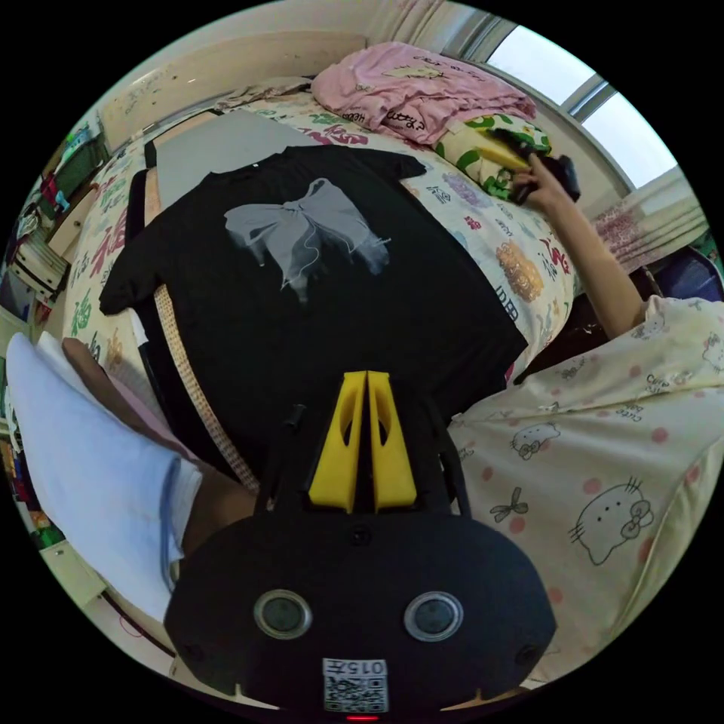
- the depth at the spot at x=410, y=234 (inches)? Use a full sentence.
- The range from the camera to the spot at x=410, y=234 is 17.0 in.
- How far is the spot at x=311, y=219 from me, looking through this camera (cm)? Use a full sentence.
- The camera is separated from the spot at x=311, y=219 by 38.3 cm.
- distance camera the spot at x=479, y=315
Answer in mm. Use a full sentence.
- The spot at x=479, y=315 appears at a camera distance of 434 mm.
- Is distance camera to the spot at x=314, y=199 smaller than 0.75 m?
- Yes
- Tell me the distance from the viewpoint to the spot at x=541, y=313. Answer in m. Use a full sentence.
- Seen from the camera, the spot at x=541, y=313 lies at a depth of 0.543 m.
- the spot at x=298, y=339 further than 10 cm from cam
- Yes
